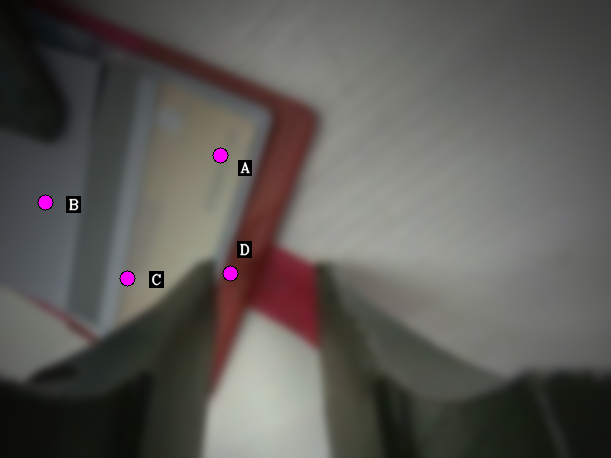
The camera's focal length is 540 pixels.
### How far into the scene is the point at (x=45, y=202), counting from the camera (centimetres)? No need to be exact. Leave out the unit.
17

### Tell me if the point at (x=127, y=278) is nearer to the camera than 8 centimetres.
no

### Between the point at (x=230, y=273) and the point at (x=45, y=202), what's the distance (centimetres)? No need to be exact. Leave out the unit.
7

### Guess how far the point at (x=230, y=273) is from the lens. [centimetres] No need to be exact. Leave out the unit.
16

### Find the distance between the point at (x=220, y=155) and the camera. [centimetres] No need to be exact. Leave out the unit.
15

